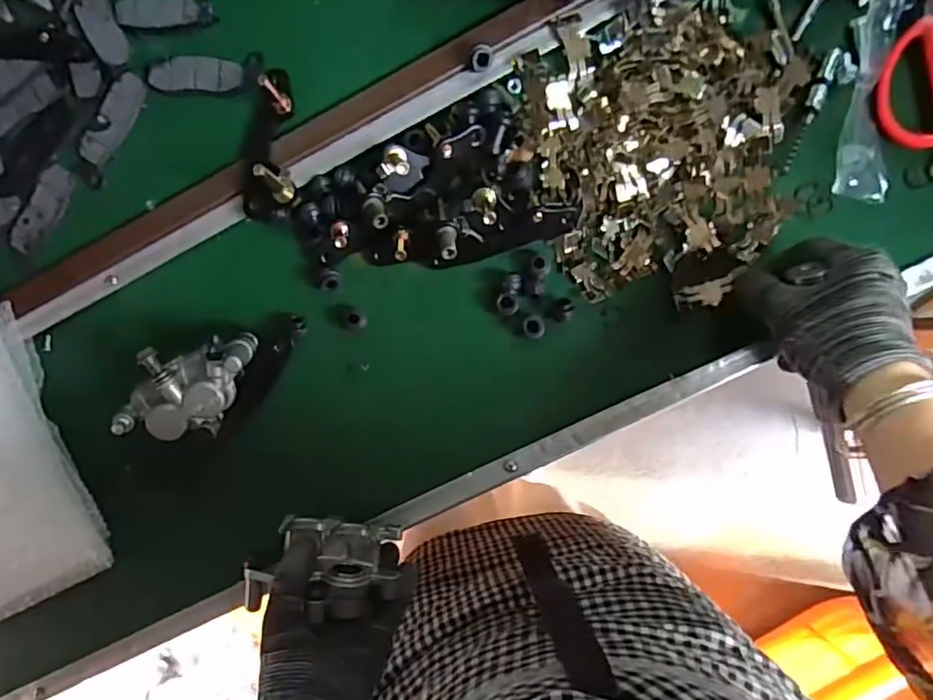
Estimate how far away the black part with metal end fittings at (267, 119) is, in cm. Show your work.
Edge pixels: (270, 69), (269, 221)
True size ~ 11.0 cm
Apparent size = sqrt((270 - 269)**2 + (221 - 69)**2) = 152 px
Focal length ~ 590 px
Distance = focal length * true size / apparent size = 590 * 11.0 / 152 = 42.7 cm
